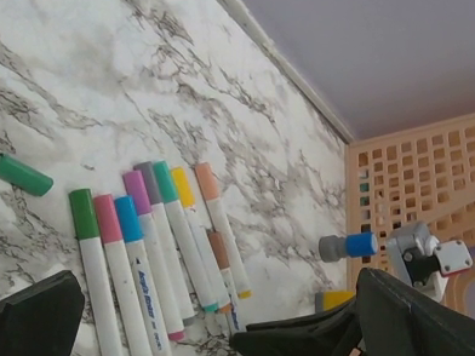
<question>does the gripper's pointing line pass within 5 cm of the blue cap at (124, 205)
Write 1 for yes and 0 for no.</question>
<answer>0</answer>
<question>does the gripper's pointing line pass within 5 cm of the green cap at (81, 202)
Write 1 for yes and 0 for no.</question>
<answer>0</answer>
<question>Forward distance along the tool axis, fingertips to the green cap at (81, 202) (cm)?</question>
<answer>11.0 cm</answer>
